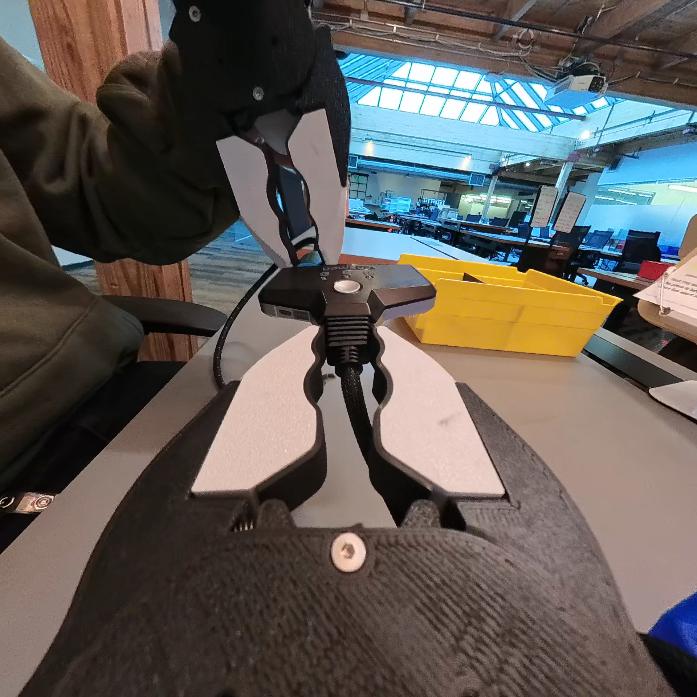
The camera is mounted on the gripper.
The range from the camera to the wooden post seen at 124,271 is 0.794 m.
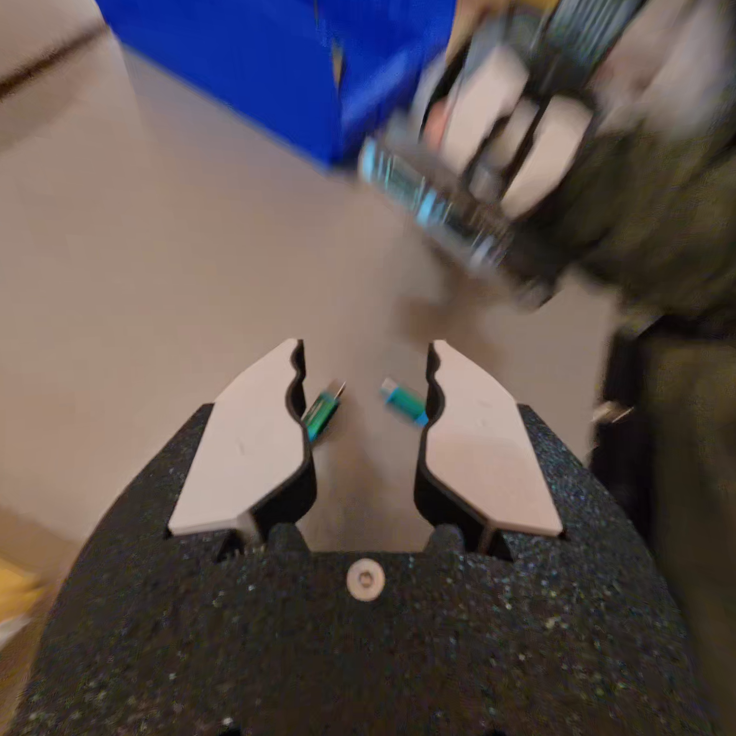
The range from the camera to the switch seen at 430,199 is 0.114 m.
